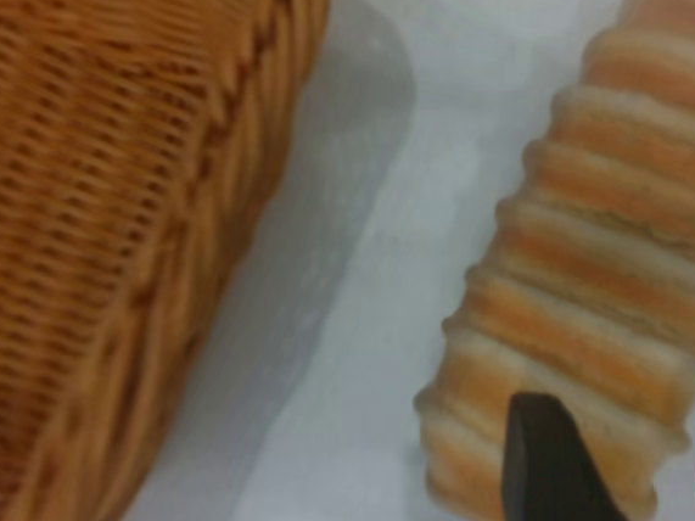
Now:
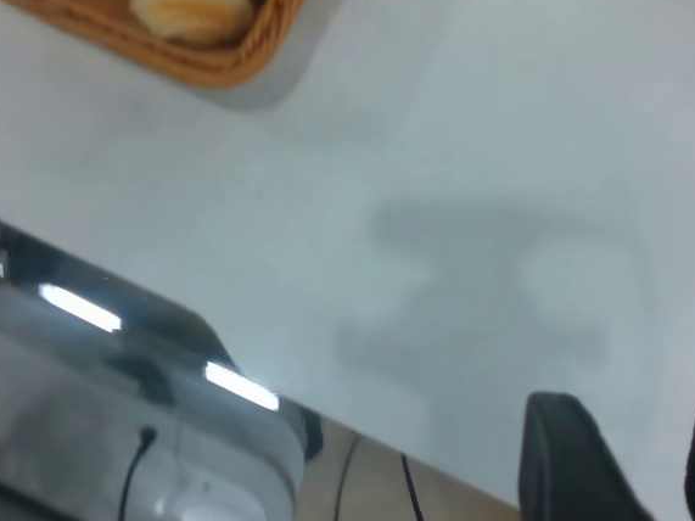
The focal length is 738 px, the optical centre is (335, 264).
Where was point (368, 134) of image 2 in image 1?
out of view
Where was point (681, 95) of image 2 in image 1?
out of view
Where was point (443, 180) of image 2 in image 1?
out of view
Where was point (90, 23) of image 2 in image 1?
out of view
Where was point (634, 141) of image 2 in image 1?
out of view
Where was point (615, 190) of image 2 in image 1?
out of view
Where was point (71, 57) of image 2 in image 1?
out of view
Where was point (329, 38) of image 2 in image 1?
[265, 433]
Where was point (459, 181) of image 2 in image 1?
out of view
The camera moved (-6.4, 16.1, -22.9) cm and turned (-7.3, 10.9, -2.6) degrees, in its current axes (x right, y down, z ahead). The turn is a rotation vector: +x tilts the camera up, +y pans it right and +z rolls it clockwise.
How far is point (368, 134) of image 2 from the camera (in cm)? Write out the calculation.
In image 1: out of view, so can't triangulate
Estimated depth ~ 46.3 cm
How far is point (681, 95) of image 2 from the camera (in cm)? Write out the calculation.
In image 1: out of view, so can't triangulate
Estimated depth ~ 45.6 cm
